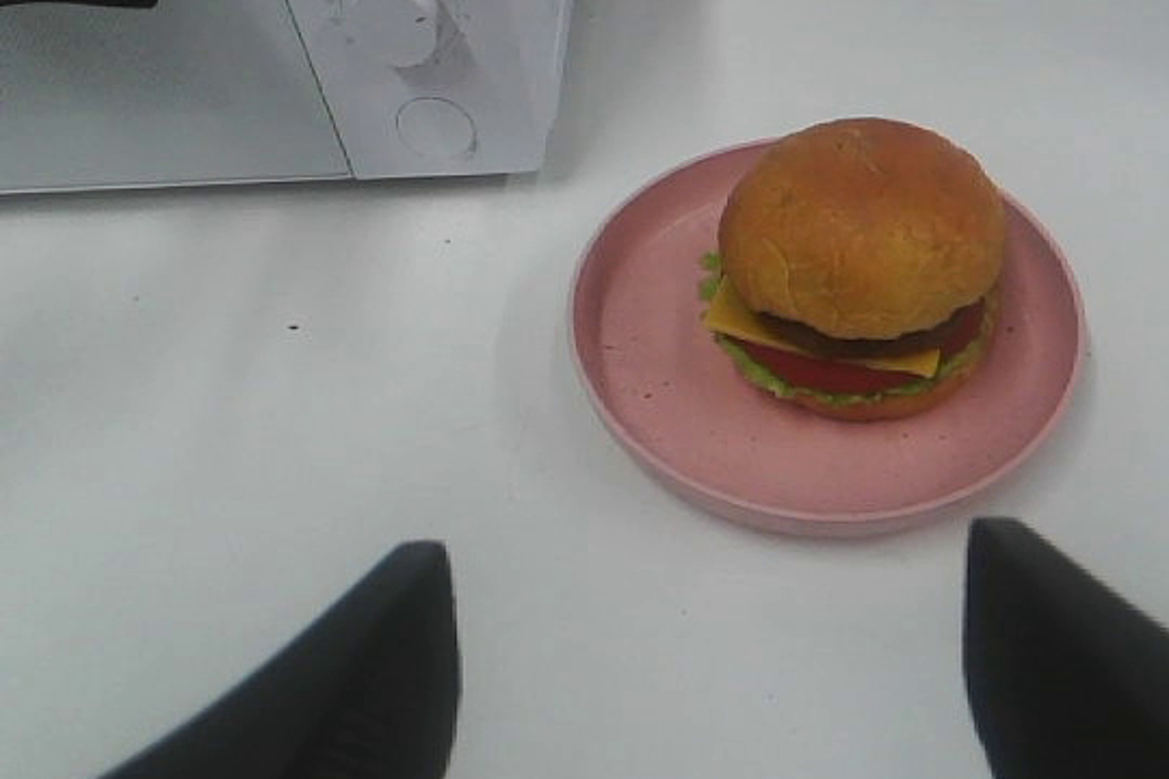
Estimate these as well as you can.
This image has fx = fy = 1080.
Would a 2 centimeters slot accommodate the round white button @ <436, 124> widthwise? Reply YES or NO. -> NO
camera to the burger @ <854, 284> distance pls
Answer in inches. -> Maybe 14.9 inches.
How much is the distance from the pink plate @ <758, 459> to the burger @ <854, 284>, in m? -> ~0.088 meters
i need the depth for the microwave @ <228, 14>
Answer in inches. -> About 17.7 inches from the camera.
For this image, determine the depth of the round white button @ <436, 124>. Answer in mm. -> I'd say 493 millimeters.
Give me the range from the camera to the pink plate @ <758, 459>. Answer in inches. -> I'd estimate 16.7 inches.
